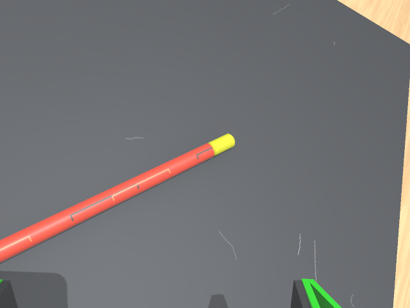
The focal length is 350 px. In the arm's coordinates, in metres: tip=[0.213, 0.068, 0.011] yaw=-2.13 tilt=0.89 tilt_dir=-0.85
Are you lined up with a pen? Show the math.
Pen: pixel (109, 198)
Where the gripper would land if lowered vertically: (131, 300)
Gap right in the picture ≈ -0.013 m
Gap up in the picture ≈ 0.040 m
Picture right, in the arm's axes = (cos(yaw), sin(yaw)) = (cos(-2.13), sin(-2.13)) = (-0.531, -0.848)
Picture up, in the arm's axes = (-sin(yaw), cos(yaw)) = (0.848, -0.531)
Move = gap right × picture right + gap up × picture up = -0.013 × (-0.531, -0.848) + 0.040 × (0.848, -0.531) = (0.041, -0.010) m
Target = tip + move = (0.213, 0.068) + (0.041, -0.010) = (0.254, 0.058) m
Length of the move = √(0.041² + (-0.010)²) = 0.042 m
Lined up (within 0.02 m)? 0.042 ≥ 0.02, so no
